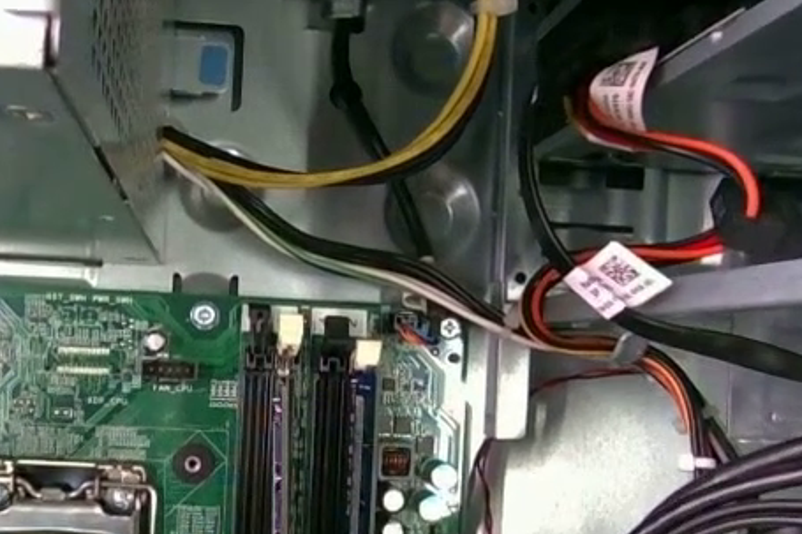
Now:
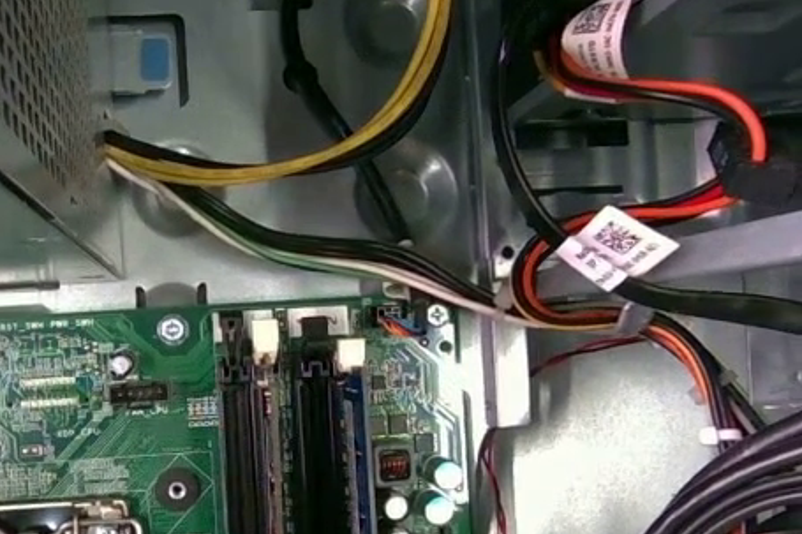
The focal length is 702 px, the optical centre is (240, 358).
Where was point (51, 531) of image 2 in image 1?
[73, 488]
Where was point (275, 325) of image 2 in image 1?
[300, 320]
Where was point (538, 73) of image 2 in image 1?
[565, 116]
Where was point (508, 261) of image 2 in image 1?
[520, 286]
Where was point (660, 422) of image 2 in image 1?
[644, 451]
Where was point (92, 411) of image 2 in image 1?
[122, 382]
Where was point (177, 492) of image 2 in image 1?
[192, 465]
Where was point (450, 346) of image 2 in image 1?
[458, 358]
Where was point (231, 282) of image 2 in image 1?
[261, 278]
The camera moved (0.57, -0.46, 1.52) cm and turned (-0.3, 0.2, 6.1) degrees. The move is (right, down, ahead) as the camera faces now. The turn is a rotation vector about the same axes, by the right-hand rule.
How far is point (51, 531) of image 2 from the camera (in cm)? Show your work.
In image 1: (73, 488)
Lens distortion: small
Corrected for the turn = (73, 488) rotated by (0.3, -0.2, -6.1) degrees = (85, 501)
Disparity in x = 85 - 51 = 34 px
Pixels from centre = 85 - 240 = -155 px
Depth = (focal length * move right - pixels from centre * move ahead) / disparity = (702 * 0.57 - (-155) * 1.52) / 34 = (400.14 - (-235.6)) / 34 = 635.74 / 34 = 18.7 cm
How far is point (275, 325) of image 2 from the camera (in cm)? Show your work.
In image 1: (300, 320)
Lens distortion: small
Corrected for the turn = (300, 320) rotated by (0.3, -0.2, -6.1) degrees = (293, 310)
Disparity in x = 293 - 275 = 18 px
Pixels from centre = 293 - 240 = 53 px
Depth = (focal length * move right - pixels from centre * move ahead) / disparity = (702 * 0.57 - 53 * 1.52) / 18 = (400.14 - 80.56) / 18 = 319.58 / 18 = 17.8 cm
